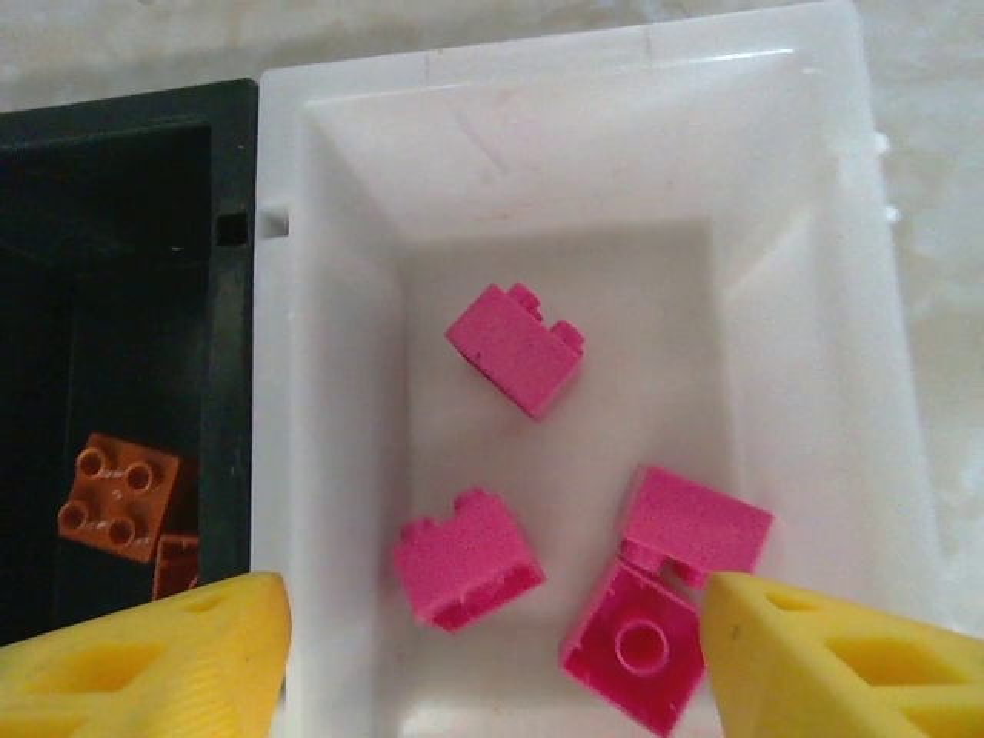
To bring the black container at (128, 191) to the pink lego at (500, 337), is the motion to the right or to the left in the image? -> Right
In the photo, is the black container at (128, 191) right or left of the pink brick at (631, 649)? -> Left
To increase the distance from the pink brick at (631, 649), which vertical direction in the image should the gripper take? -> Up
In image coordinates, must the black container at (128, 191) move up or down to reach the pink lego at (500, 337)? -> Down
